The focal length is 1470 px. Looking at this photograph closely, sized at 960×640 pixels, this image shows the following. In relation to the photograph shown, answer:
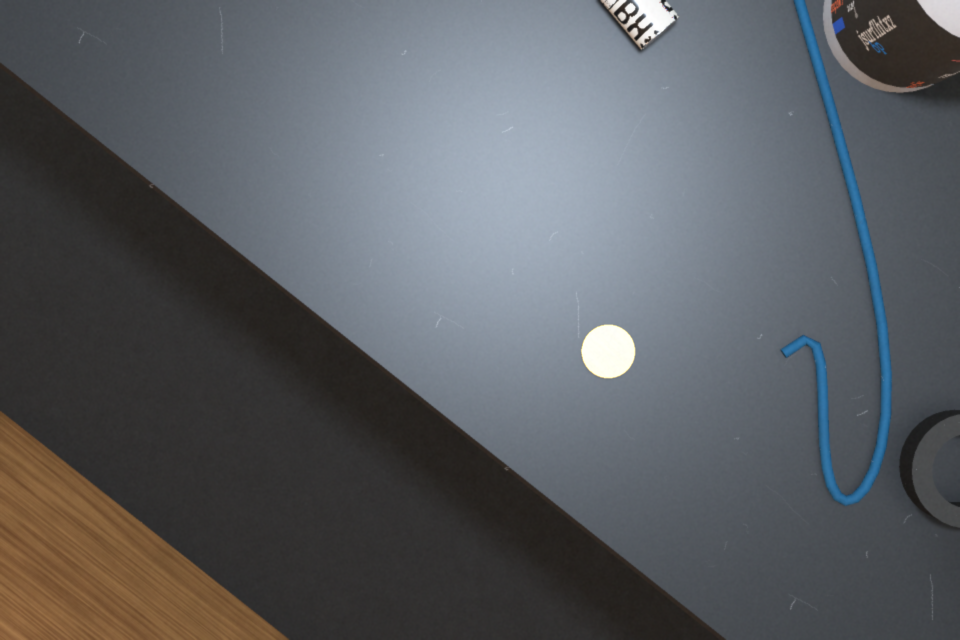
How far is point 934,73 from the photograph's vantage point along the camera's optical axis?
58.5 cm

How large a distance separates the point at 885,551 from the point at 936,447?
0.054 m

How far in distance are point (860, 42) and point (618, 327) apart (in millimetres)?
156

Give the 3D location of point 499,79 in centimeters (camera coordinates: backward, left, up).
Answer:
(-64.0, -0.8, 10.5)

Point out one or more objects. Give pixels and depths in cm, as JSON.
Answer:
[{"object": "coin", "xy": [608, 351], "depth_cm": 64.0}]

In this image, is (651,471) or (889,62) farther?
(651,471)

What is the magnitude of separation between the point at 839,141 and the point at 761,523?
170 millimetres

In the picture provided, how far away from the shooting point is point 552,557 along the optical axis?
53.60 inches

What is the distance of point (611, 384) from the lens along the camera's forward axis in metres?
0.643

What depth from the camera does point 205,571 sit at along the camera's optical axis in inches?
53.60

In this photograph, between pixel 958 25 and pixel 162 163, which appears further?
pixel 162 163

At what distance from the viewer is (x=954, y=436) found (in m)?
0.624

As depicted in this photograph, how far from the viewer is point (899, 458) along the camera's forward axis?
2.110 ft

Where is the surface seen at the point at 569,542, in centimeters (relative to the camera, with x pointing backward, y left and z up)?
(-136.1, -8.3, -20.6)

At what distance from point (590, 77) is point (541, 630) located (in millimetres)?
823

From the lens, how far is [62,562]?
1.128 metres

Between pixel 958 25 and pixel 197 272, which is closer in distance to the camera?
pixel 958 25

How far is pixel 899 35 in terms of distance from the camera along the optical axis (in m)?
0.556
